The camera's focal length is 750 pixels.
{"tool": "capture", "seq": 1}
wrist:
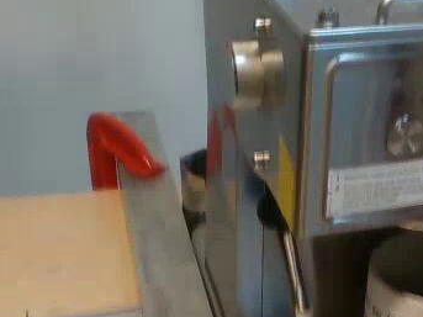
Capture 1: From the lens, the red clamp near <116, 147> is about 79.0 centimetres away.
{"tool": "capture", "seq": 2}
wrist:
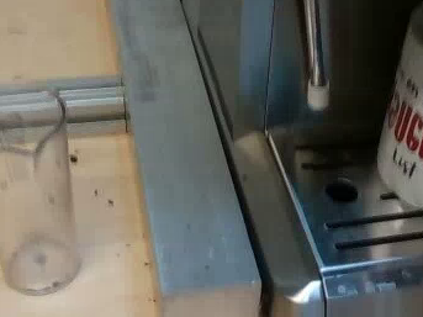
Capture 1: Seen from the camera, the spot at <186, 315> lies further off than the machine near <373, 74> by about 24.2 centimetres.
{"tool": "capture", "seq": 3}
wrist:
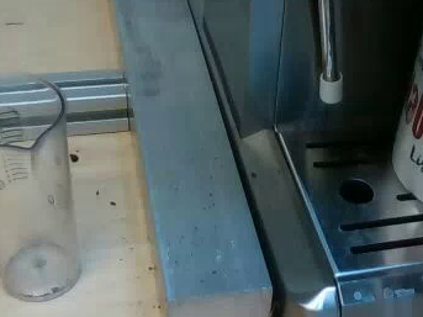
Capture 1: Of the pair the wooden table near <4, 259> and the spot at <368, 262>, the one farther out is the wooden table near <4, 259>.
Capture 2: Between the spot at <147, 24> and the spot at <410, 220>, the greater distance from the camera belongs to the spot at <147, 24>.
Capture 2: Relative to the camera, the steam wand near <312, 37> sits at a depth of 40.7 centimetres.
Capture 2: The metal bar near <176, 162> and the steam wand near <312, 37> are 10.2 centimetres apart.
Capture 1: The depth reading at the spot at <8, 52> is 109.0 centimetres.
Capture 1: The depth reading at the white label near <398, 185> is 34.1 centimetres.
